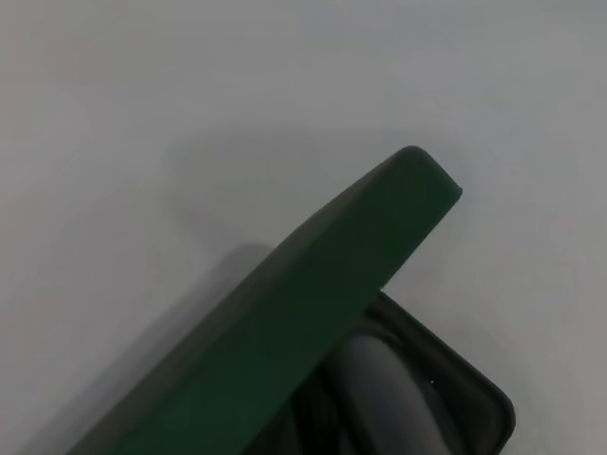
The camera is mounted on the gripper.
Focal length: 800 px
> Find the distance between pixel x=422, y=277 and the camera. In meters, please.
The depth of pixel x=422, y=277 is 0.253m.
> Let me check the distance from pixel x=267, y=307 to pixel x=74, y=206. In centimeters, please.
distance from pixel x=267, y=307 to pixel x=74, y=206 is roughly 10.8cm
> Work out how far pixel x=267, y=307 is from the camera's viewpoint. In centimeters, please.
From where the picture was taken, pixel x=267, y=307 is about 14.9cm away.
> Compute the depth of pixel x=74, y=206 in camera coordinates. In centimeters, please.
Relative to the camera, pixel x=74, y=206 sits at a depth of 23.6cm.
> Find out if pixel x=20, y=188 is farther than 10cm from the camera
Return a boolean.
true
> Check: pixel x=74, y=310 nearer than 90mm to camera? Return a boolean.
false
